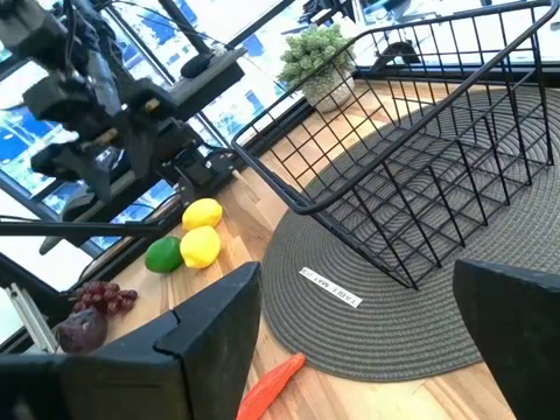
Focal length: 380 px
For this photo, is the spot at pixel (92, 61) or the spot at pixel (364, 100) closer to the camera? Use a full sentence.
Between the spot at pixel (92, 61) and the spot at pixel (364, 100), the one closer to the camera is the spot at pixel (92, 61).

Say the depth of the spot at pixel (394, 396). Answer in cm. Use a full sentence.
Measured from the camera, the spot at pixel (394, 396) is 24.2 centimetres away.

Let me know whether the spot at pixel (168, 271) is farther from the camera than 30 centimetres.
Yes.

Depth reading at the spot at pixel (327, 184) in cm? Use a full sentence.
In this image, the depth of the spot at pixel (327, 184) is roughly 50.9 centimetres.

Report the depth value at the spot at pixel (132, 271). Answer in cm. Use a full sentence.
From the lens, the spot at pixel (132, 271) is about 72.2 centimetres away.

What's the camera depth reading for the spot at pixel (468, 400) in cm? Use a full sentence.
The camera depth at the spot at pixel (468, 400) is 21.1 centimetres.

